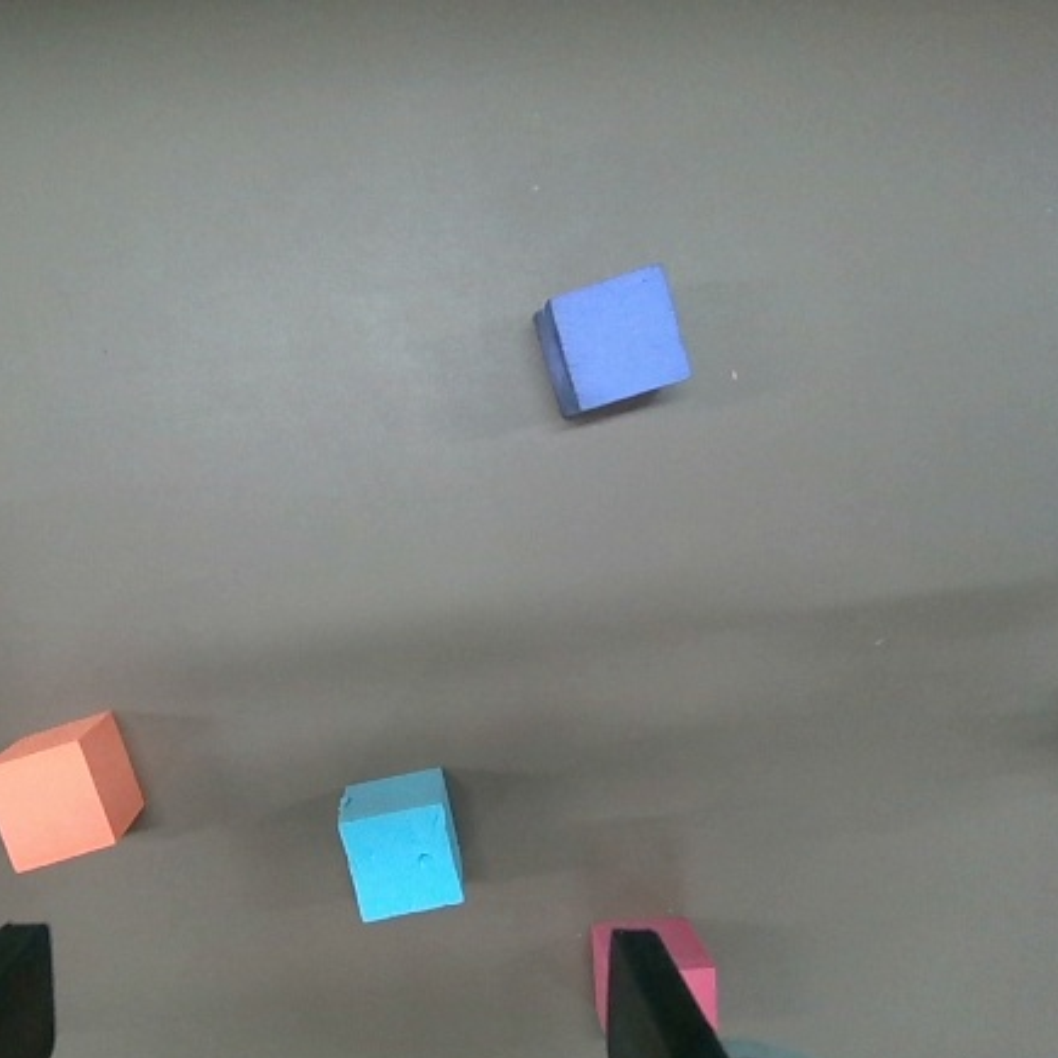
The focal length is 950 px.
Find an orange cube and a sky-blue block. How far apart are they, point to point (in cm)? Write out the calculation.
Orange cube: at (64, 796), depth ~ 50.8 cm
Sky-blue block: at (395, 820), depth ~ 50.4 cm
Gap in the image plane ~ 17.9 cm
Depth gap = 50.8 - 50.4 = 0.4 cm
Straight-line distance = sqrt(gap in the image plane**2 + depth gap**2) = sqrt(17.9**2 + 0.4**2) = 17.9 cm
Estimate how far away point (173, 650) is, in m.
0.558
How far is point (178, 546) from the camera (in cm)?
54.8
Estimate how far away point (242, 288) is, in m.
0.527
